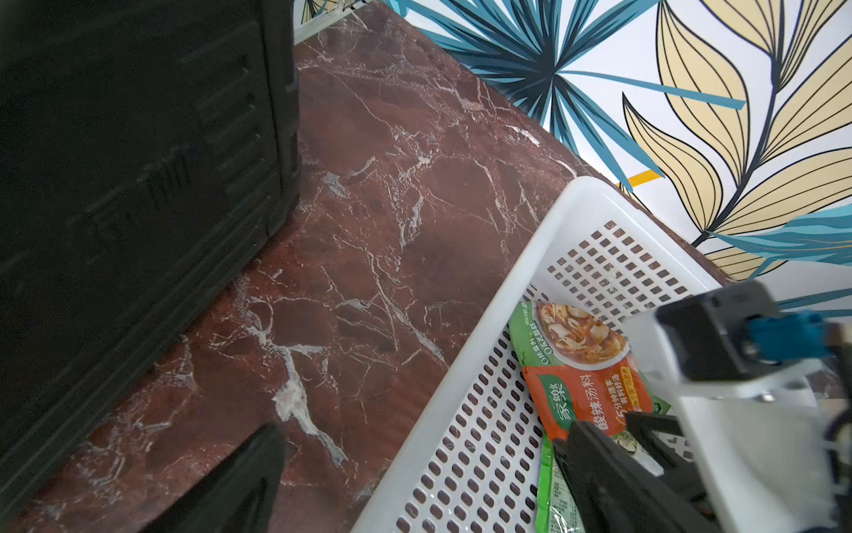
(1) Does reaching the white basket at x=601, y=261 mean moving the hand left or right?
Solution: right
(2) What's the range from the camera to the white basket? A rough figure will do.
Solution: 29 cm
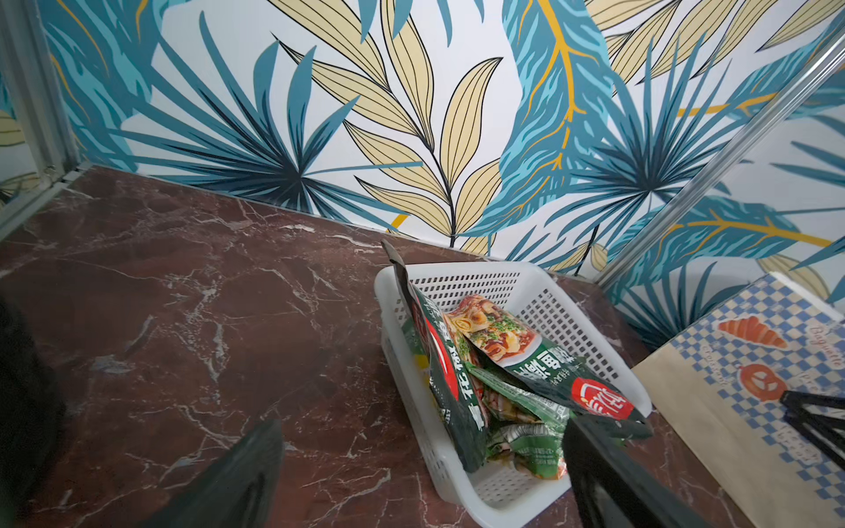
(3) Does reaching the white basket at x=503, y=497 mean moving the hand left or right?
Solution: right
(4) What's the range from the camera to the white basket? A rough figure will do.
Solution: 26 cm
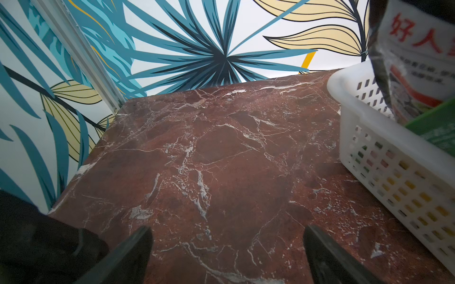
(5) Does reaching the white basket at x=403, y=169 mean moving the hand left or right?
Solution: right
(6) What's the range from the camera to the white basket? A rough figure will do.
Solution: 13 cm
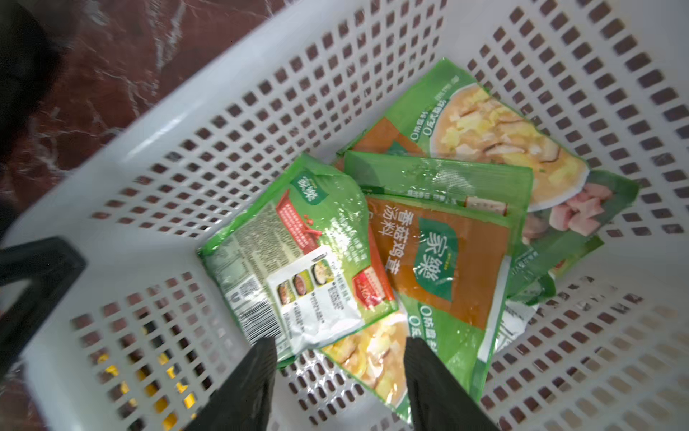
(7) Does reaching the white basket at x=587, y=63 mean moving the hand left or right?
Solution: right
(8) What's the range from the camera to the green packet at x=293, y=264? A rough figure will do.
Solution: 20 cm
